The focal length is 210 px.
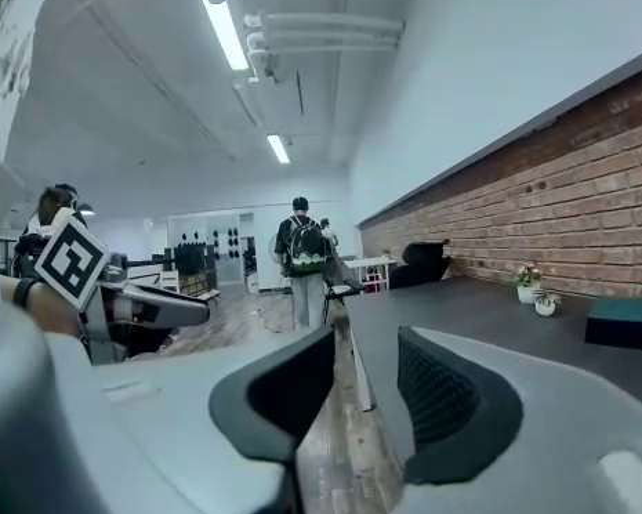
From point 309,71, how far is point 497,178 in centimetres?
236.1

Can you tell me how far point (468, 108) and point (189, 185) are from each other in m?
5.473

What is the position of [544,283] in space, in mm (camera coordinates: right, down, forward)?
(887, 151, 560)

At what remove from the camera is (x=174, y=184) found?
449.1 centimetres

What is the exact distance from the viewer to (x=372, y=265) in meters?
2.499

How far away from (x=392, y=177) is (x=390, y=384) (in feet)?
6.130

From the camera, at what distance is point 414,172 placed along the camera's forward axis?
136.8 centimetres

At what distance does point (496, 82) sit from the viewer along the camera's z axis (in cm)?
46.0

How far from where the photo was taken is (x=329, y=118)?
9.548 feet

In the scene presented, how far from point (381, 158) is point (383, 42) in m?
1.175

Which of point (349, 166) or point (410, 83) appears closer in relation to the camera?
point (410, 83)

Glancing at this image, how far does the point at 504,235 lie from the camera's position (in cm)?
76.0

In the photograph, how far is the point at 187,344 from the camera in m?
2.472

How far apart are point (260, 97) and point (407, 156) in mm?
1907

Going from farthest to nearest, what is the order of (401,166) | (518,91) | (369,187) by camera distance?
(369,187) → (401,166) → (518,91)

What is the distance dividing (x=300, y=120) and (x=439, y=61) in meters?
2.457

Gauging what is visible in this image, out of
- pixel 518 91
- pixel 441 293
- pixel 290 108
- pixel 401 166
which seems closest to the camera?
pixel 518 91

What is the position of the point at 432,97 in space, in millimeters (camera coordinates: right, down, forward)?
(643, -960, 914)

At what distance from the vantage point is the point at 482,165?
809 millimetres

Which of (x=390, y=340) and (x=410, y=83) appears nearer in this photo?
(x=390, y=340)

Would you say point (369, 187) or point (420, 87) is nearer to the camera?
point (420, 87)

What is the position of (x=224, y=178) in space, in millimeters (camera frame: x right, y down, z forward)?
(-2259, -1699, 4500)

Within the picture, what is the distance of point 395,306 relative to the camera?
88.9cm
